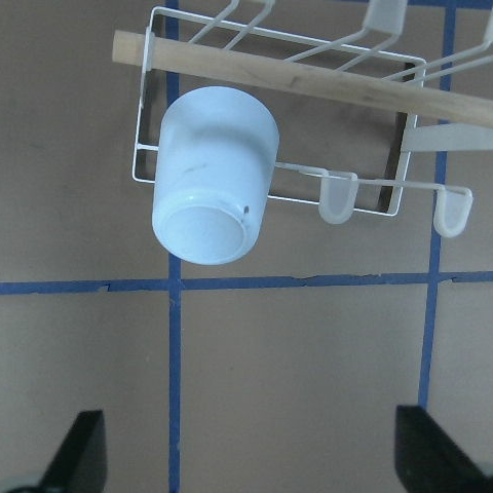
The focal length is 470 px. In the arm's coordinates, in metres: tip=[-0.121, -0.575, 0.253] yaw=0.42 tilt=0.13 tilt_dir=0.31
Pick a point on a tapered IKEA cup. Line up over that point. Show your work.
Tapered IKEA cup: pixel (213, 176)
Going straight down, the gripper lands at: (189, 282)
Error right in the image ≈ 0.001 m
Error up in the image ≈ 0.085 m
Image right, in the arm's axes = (cos(yaw), sin(yaw)) = (cos(0.42), sin(0.42)) = (0.913, 0.408)
Image up, in the arm's axes = (-sin(yaw), cos(yaw)) = (-0.408, 0.913)
Move = error right × image right + error up × image up = 0.001 × (0.913, 0.408) + 0.085 × (-0.408, 0.913) = (-0.034, 0.078) m
New position = tip + move = (-0.121, -0.575) + (-0.034, 0.078) = (-0.155, -0.497) m
Length of the move = √((-0.034)² + 0.078²) = 0.085 m
Lined up already (within 0.02 m)? 0.085 ≥ 0.02, so no
